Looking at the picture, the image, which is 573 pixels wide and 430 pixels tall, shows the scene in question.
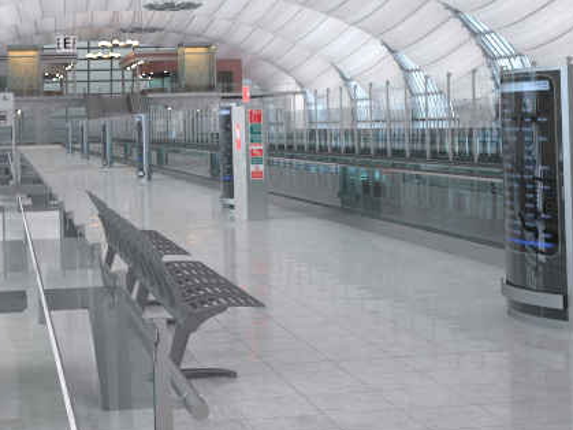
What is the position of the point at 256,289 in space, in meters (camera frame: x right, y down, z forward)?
(-0.28, 0.68, 11.29)

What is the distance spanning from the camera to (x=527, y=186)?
908 centimetres

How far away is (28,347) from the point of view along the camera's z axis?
119 ft

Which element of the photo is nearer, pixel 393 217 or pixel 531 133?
pixel 531 133

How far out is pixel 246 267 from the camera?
13.0 meters

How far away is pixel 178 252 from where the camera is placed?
10.2m

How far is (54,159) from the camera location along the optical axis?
60959 mm

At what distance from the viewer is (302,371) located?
24.9 feet

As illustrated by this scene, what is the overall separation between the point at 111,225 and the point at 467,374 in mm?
4486

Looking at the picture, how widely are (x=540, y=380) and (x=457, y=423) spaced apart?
46.3 inches

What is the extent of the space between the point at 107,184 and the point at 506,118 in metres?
24.3

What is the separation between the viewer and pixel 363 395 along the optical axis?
6925 mm

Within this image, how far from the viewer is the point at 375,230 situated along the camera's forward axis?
16659 mm

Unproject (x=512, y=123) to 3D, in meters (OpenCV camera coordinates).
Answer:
(1.68, -0.69, 9.22)

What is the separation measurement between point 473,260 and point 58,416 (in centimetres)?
1662

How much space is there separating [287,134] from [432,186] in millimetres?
13883

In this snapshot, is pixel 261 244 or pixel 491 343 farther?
pixel 261 244

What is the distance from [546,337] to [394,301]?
1.97 m

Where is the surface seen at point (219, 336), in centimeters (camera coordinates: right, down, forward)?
(-49, 87, 887)

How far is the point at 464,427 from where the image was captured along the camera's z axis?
6182 mm
